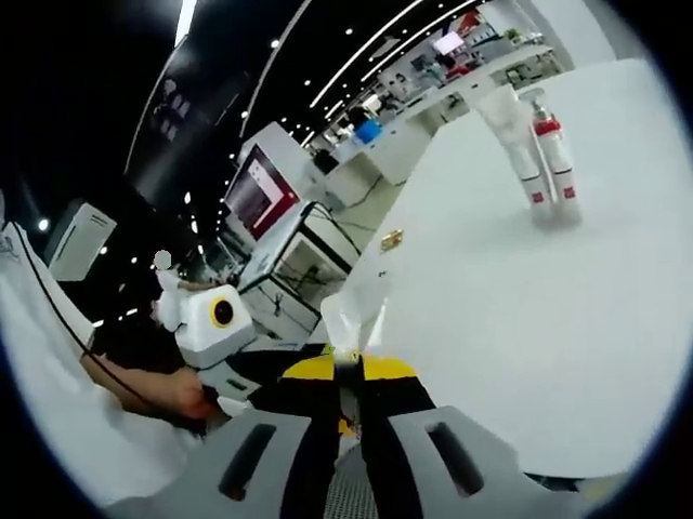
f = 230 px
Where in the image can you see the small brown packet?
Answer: (391, 240)
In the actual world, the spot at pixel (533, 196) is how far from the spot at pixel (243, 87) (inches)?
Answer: 25.6 inches
